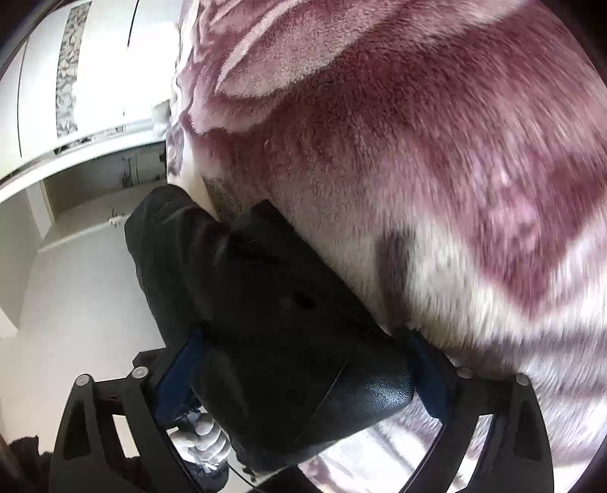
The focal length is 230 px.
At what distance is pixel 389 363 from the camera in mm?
91

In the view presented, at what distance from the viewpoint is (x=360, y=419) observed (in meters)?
0.09

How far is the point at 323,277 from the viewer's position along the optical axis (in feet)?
0.39

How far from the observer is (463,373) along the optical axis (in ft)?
0.21

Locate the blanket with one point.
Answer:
(417, 151)

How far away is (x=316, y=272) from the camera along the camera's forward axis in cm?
11.9

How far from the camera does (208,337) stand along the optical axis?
0.370ft
